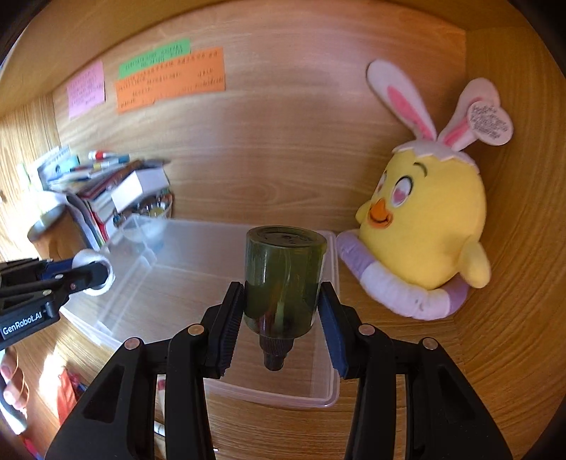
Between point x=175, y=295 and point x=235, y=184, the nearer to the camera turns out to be point x=175, y=295.
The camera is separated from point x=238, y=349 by 19 cm.
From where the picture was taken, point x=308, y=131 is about 25 cm away.
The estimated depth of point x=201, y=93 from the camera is 24 cm.
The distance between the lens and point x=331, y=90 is 21 cm.
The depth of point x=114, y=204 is 29 cm.
